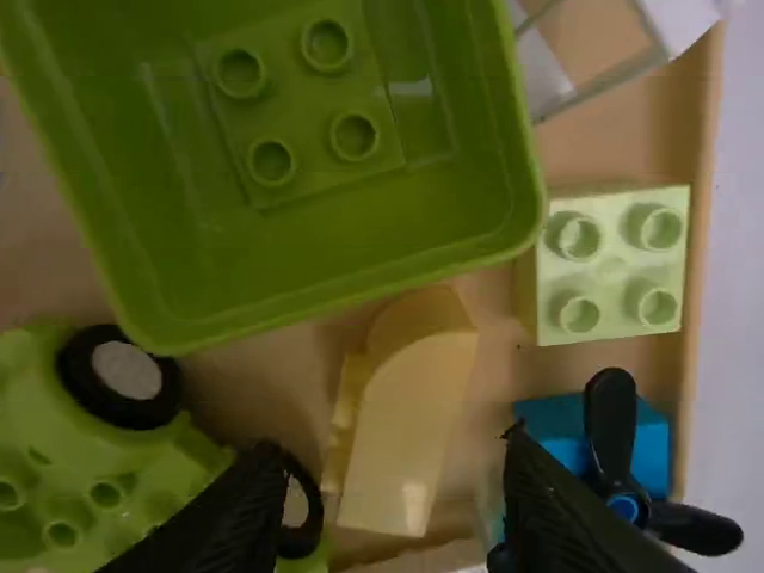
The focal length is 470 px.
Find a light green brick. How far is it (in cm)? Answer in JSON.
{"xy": [614, 263], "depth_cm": 9.6}
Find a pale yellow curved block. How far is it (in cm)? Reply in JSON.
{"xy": [408, 431], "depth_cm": 9.2}
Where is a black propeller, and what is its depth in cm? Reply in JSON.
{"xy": [614, 454], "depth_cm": 10.2}
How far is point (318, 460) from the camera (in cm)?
13.1
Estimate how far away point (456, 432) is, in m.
0.129
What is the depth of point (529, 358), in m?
0.123
